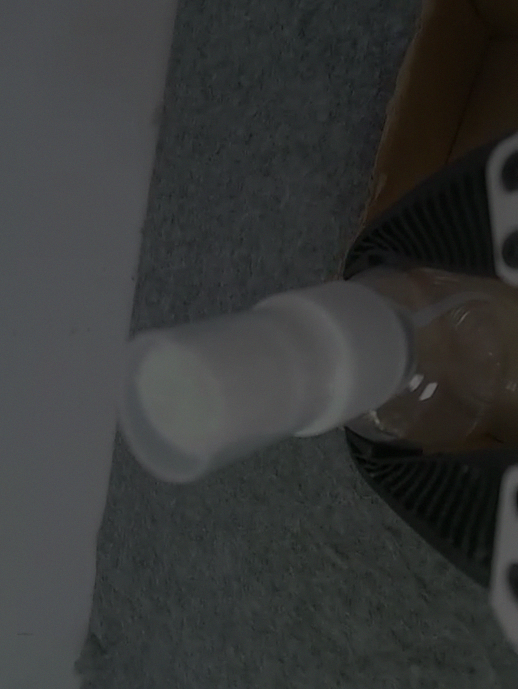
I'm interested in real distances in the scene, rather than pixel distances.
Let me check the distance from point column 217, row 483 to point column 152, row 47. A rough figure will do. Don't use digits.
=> twenty-five centimetres
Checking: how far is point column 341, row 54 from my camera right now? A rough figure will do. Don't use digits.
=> twenty-two centimetres
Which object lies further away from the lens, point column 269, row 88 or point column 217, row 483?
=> point column 217, row 483
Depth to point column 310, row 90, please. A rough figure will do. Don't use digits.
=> twenty-two centimetres
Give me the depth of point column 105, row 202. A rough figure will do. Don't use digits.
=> twenty-seven centimetres
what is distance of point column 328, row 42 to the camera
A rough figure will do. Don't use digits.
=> twenty-two centimetres
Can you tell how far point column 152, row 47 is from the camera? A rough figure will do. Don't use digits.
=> twenty-six centimetres
